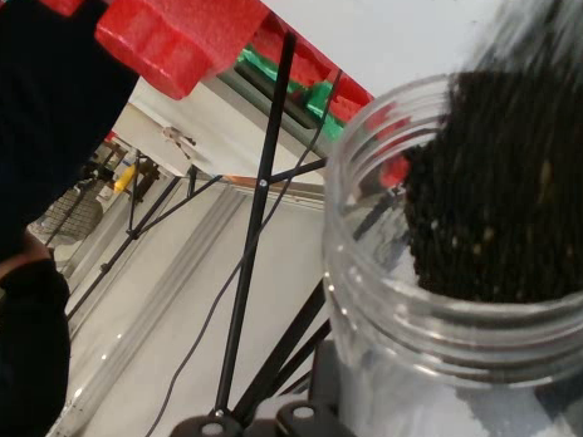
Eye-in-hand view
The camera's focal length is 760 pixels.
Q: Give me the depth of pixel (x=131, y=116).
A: 223.8 centimetres from the camera.
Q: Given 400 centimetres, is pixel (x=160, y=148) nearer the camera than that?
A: yep
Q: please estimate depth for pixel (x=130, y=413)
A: Around 246.1 centimetres.
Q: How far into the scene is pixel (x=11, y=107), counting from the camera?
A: I'd say 93.2 centimetres.
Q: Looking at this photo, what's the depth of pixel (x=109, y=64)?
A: Roughly 97.9 centimetres.
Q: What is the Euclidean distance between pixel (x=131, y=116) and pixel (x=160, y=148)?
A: About 12.3 centimetres.
